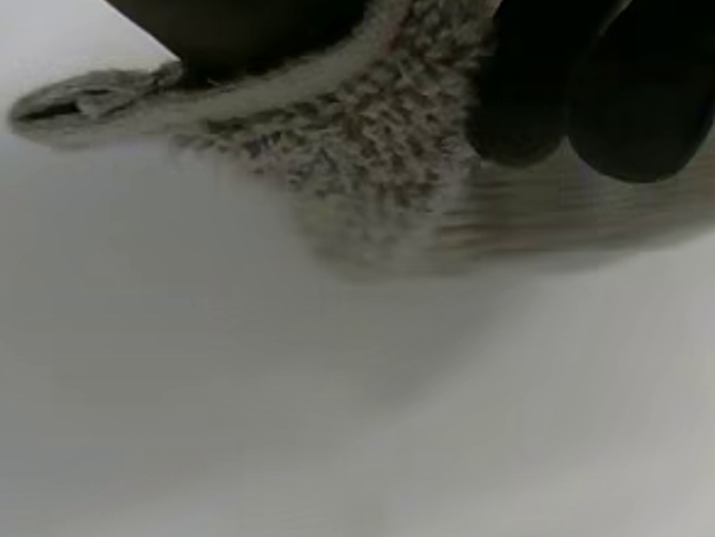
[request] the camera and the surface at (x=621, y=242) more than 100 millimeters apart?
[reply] Yep
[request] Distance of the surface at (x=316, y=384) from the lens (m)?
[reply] 0.230
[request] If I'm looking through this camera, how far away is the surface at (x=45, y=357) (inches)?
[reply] 8.4
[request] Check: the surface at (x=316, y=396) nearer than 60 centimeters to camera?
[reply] Yep
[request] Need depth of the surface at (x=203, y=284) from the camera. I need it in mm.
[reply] 224
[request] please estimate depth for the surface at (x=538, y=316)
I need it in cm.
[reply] 25.2
